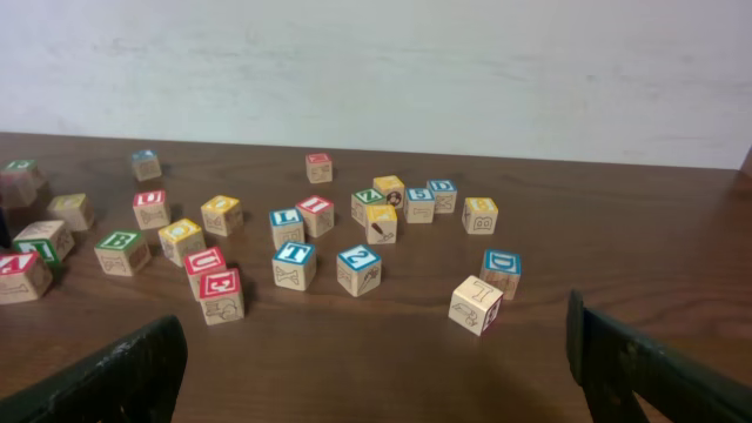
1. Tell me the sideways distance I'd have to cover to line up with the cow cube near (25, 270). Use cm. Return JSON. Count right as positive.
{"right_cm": -28.6}
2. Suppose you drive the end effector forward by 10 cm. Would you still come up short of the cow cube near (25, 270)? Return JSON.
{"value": true}
